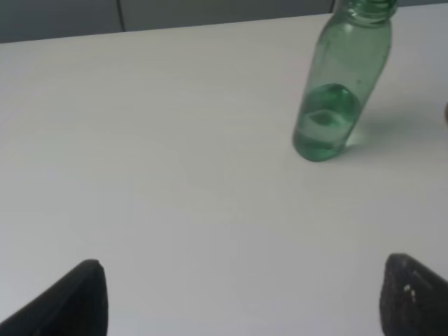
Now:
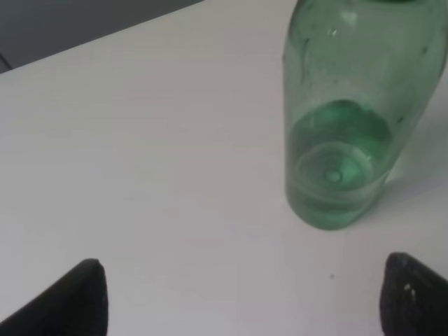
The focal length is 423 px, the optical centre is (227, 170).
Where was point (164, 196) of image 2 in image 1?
[224, 126]
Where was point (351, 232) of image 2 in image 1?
[326, 166]
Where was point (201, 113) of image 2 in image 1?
[254, 88]
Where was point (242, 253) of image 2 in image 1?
[263, 163]
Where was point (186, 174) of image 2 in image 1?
[239, 118]
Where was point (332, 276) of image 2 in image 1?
[310, 184]
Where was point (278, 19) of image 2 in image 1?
[312, 47]
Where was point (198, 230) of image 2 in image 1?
[240, 147]
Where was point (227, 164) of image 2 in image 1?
[264, 118]
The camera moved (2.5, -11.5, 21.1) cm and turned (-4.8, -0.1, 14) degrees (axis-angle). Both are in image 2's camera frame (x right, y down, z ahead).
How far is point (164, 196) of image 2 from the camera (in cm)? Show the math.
In image 1: (224, 126)
Lens distortion: small
With the camera's turn undone = (224, 126) rotated by (4.8, 0.1, -14) degrees = (210, 92)
Shift in y = 92 - 196 = -104 px
Pixels from centre = 92 - 170 = -78 px
Depth = (focal length × move down - pixels from centre × move ahead) / shift = (423 × (-11.5) - (-78) × 21.1) / (-104) = (-4864.5 - (-1645.8)) / (-104) = -3218.7 / (-104) = 30.9 cm
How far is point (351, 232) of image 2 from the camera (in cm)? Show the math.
In image 1: (326, 166)
Lens distortion: small
With the camera's turn undone = (326, 166) rotated by (4.8, 0.1, -14) degrees = (319, 107)
Shift in y = 107 - 232 = -125 px
Pixels from centre = 107 - 170 = -63 px
Depth = (focal length × move down - pixels from centre × move ahead) / shift = (423 × (-11.5) - (-63) × 21.1) / (-125) = (-4864.5 - (-1329.3)) / (-125) = -3535.2 / (-125) = 28.3 cm
